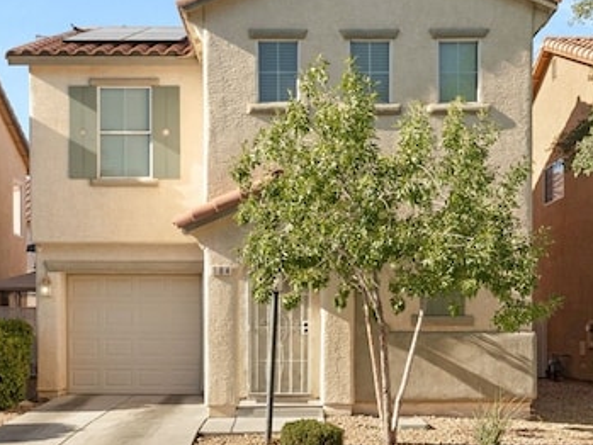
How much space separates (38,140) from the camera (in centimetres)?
1528

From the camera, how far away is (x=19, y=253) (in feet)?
84.5

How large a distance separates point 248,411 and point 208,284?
2.00 metres

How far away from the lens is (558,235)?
68.1 feet

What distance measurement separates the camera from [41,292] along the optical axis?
1538cm

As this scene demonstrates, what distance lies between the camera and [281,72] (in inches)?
551

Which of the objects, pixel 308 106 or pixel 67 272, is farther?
pixel 67 272

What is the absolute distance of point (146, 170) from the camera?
15.4 m

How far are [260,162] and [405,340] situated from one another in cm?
416

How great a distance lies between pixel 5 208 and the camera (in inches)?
954

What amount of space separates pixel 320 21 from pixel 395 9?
3.92 ft

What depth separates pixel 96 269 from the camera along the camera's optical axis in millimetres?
15596

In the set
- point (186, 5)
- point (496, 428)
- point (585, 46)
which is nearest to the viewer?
point (496, 428)

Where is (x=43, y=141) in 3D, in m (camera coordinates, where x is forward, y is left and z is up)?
(15.27, 4.39, 1.40)

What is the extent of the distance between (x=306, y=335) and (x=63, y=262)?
15.1ft

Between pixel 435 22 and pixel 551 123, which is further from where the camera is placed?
pixel 551 123

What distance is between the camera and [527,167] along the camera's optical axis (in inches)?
448

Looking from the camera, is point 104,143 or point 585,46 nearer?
point 104,143

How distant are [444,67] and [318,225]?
502 cm

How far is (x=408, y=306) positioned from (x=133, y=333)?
5.20 metres

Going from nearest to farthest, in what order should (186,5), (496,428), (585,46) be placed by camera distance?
(496,428)
(186,5)
(585,46)

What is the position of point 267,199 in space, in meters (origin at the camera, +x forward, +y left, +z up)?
(10.59, 0.35, 0.28)

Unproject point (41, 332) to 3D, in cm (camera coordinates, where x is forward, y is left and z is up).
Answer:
(1536, 441, -189)
